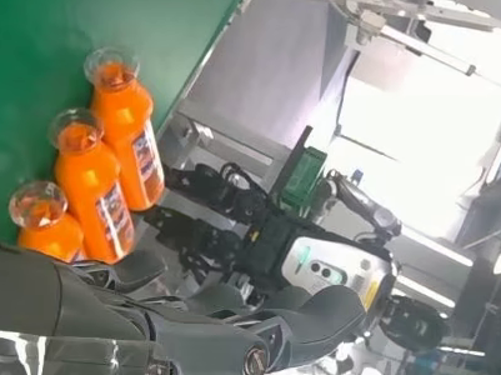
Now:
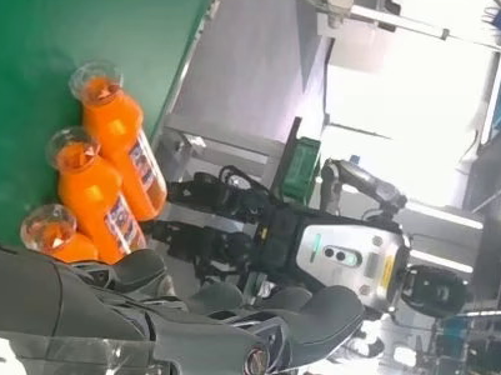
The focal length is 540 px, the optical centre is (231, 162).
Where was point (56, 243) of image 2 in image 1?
[43, 221]
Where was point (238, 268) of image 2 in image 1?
[222, 265]
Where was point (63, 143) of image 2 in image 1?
[67, 122]
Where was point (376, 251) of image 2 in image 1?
[362, 275]
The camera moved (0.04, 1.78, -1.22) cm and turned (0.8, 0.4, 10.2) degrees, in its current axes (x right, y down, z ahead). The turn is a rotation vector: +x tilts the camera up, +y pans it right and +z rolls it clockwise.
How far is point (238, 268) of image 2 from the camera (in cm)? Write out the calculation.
Match in image 1: (222, 265)
Lens distortion: small
Corrected for the turn = (222, 265) rotated by (-0.8, -0.4, -10.2) degrees = (237, 273)
Parallax in y = 273 - 268 = 5 px, too small to triangulate
Depth ≈ 195.1 cm
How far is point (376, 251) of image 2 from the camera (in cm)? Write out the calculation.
Match in image 1: (362, 275)
Lens distortion: small
Corrected for the turn = (362, 275) rotated by (-0.8, -0.4, -10.2) degrees = (377, 258)
Parallax in y = 258 - 251 = 7 px, too small to triangulate
Depth ≈ 180.1 cm
